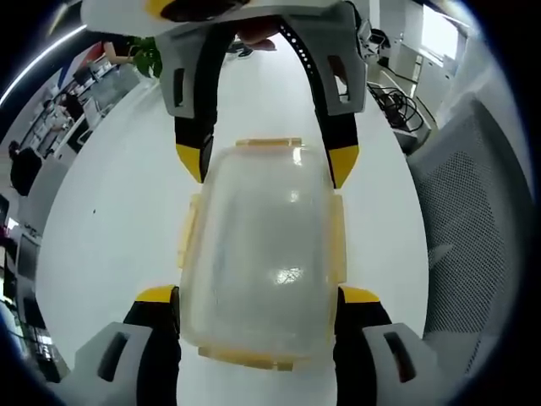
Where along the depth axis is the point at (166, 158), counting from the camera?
Looking through the camera, the point at (166, 158) is about 28.1 centimetres away.
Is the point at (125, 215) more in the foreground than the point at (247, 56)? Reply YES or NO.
YES.
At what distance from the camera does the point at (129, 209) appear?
The distance between the lens and the point at (129, 209) is 24.1 centimetres.
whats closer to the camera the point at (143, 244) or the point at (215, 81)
Of the point at (215, 81) and the point at (143, 244), the one nearer the lens is the point at (215, 81).
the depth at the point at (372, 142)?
Seen from the camera, the point at (372, 142) lies at a depth of 23.6 centimetres.
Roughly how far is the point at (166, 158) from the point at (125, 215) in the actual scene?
Measured in 3D, the distance from the point at (166, 158) to the point at (125, 215) is 12.5 centimetres.
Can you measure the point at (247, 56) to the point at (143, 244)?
The straight-line distance between the point at (247, 56) and the point at (143, 244) is 72.5 centimetres.
